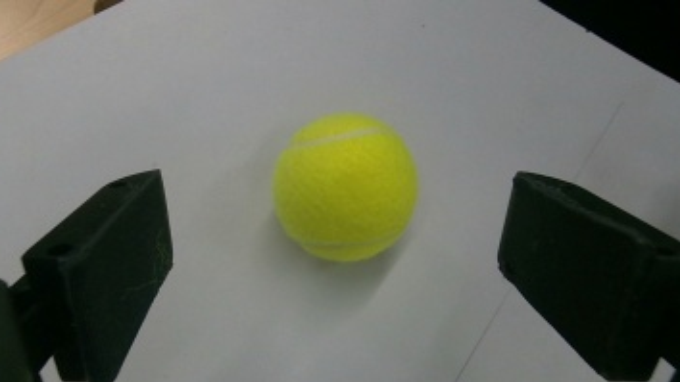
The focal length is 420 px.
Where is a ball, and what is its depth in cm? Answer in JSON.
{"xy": [346, 189], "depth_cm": 16.5}
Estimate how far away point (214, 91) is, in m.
0.25
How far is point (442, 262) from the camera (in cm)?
22.4
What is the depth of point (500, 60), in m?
0.31
